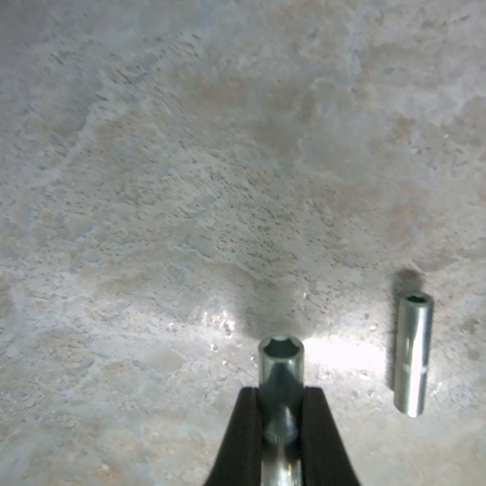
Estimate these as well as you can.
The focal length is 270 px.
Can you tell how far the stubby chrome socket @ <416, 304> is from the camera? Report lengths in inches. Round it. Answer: 4
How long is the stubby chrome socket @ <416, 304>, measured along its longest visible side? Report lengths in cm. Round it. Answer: 5
